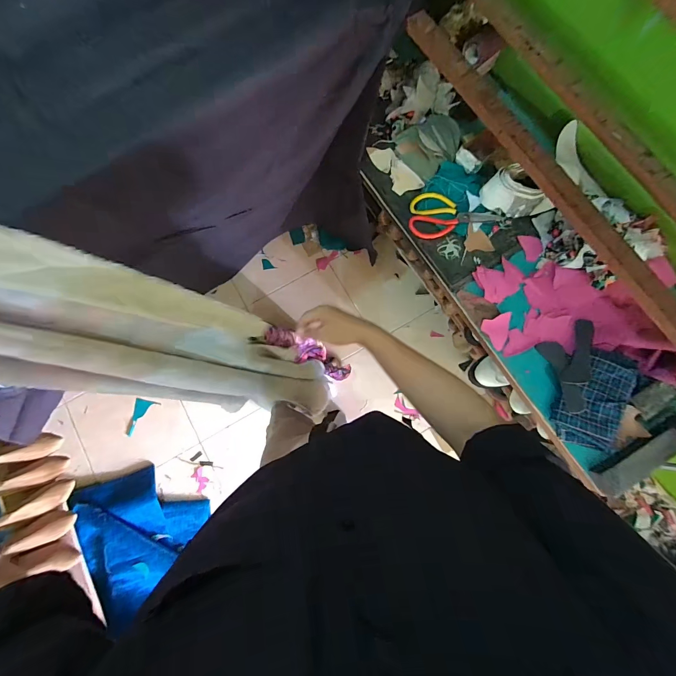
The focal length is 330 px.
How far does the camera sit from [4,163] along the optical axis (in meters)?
0.488

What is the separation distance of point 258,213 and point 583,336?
0.870 m

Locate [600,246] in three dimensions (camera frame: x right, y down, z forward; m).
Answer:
(0.425, -0.149, 0.530)

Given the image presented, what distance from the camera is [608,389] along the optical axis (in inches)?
27.20

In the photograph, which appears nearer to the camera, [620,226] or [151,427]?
[620,226]

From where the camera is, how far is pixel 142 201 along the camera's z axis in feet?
2.077

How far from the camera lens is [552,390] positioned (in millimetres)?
712

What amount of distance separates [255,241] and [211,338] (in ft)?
2.718

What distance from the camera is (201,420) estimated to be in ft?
4.340

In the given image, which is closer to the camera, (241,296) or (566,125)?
(566,125)

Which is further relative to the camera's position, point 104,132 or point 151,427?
point 151,427

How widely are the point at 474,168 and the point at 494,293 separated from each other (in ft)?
0.984

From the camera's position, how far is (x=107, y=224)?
1.944ft

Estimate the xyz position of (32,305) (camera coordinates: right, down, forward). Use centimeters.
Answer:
(-23.7, -2.5, 25.0)

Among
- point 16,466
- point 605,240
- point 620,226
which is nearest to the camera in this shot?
point 605,240

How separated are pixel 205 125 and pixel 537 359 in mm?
853

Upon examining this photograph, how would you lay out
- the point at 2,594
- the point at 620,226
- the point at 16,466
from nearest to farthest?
the point at 2,594 → the point at 620,226 → the point at 16,466

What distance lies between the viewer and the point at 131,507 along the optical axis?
1208 mm

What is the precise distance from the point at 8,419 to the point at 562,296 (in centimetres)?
142.5

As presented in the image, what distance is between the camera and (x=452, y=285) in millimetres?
756

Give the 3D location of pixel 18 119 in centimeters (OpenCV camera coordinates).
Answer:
(-52.2, -35.8, 52.0)

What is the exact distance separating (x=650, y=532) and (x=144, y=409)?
193.8cm

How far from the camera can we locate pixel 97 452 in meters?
1.292
